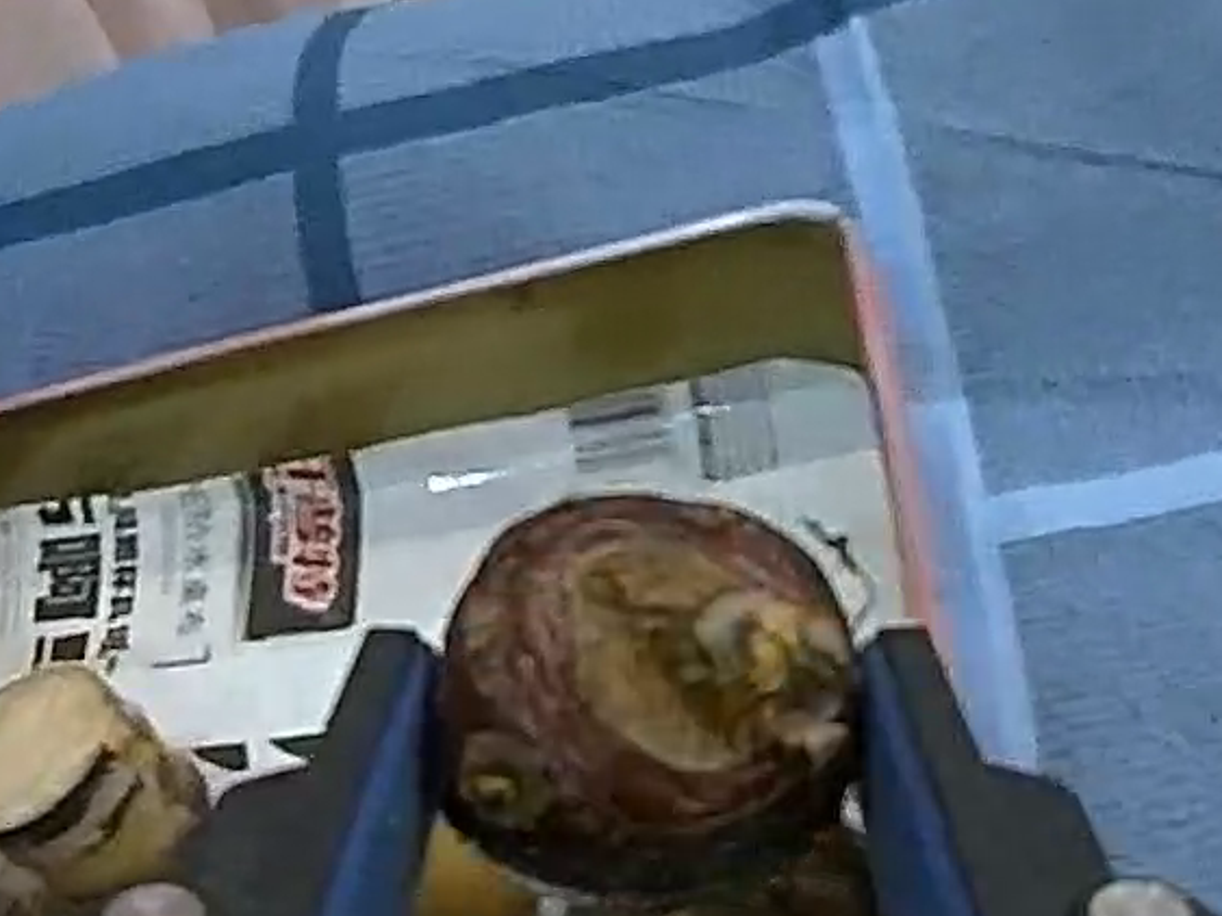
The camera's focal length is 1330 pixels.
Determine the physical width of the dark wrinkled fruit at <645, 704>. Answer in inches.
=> 1.4 inches
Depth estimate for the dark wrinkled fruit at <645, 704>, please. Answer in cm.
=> 10.3 centimetres
